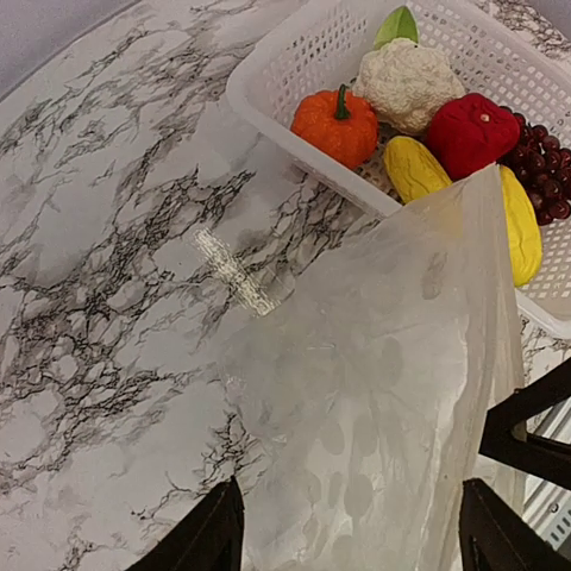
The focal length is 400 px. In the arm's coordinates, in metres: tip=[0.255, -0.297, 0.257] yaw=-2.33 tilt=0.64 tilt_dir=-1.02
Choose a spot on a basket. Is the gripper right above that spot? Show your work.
Basket: pixel (313, 52)
Where the gripper would land: (299, 410)
Error right in the image ~ 0.005 m
Error up in the image ~ 0.316 m
Image right, in the arm's axes = (cos(yaw), sin(yaw)) = (cos(-2.33), sin(-2.33)) = (-0.688, -0.725)
Image up, in the arm's axes = (-sin(yaw), cos(yaw)) = (0.725, -0.688)
Move = error right * image right + error up * image up = 0.005 * (-0.688, -0.725) + 0.316 * (0.725, -0.688) = (0.226, -0.221) m
New position = tip + move = (0.255, -0.297) + (0.226, -0.221) = (0.481, -0.518) m
Distance to move = sqrt(0.226**2 + (-0.221)**2) = 0.316 m
Lined up (within 0.02 m)? 0.316 >= 0.02, so no
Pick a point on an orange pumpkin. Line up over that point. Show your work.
Orange pumpkin: pixel (337, 121)
Where the gripper would land: (299, 410)
Error right in the image ~ 0.028 m
Error up in the image ~ 0.240 m
Image right, in the arm's axes = (cos(yaw), sin(yaw)) = (cos(-2.33), sin(-2.33)) = (-0.688, -0.725)
Image up, in the arm's axes = (-sin(yaw), cos(yaw)) = (0.725, -0.688)
Move = error right * image right + error up * image up = 0.028 * (-0.688, -0.725) + 0.240 * (0.725, -0.688) = (0.155, -0.185) m
New position = tip + move = (0.255, -0.297) + (0.155, -0.185) = (0.410, -0.482) m
Distance to move = sqrt(0.155**2 + (-0.185)**2) = 0.241 m
Lined up before moving (within 0.02 m)? 0.241 >= 0.02, so no
